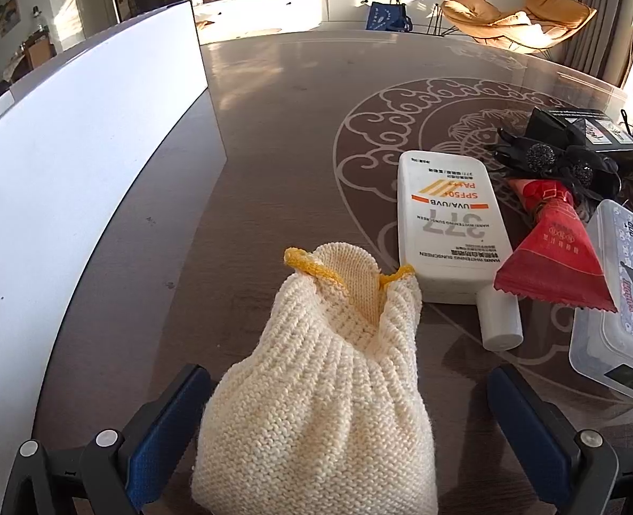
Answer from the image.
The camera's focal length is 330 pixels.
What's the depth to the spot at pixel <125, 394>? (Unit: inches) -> around 4.4 inches
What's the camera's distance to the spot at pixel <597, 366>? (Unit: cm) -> around 8.4 centimetres
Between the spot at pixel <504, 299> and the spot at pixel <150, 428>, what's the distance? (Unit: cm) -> around 12.2 centimetres
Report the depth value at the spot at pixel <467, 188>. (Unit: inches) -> around 5.4 inches
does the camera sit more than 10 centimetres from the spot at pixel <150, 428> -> no
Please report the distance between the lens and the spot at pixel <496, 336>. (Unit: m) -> around 0.099 metres
